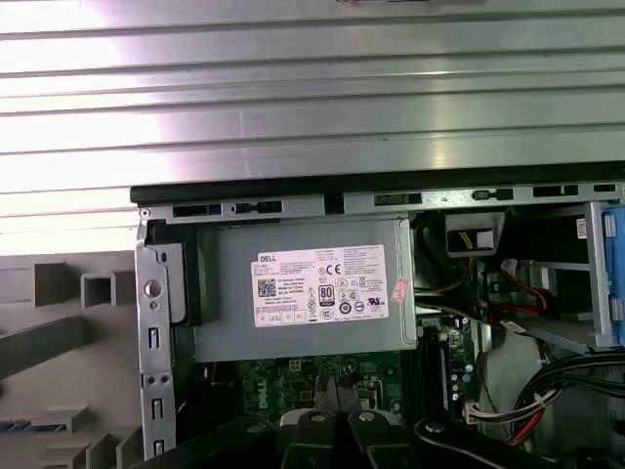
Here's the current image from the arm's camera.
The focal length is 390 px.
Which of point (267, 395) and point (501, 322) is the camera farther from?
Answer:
point (267, 395)
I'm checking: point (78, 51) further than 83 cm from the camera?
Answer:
No
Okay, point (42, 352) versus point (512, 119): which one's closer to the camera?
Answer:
point (42, 352)
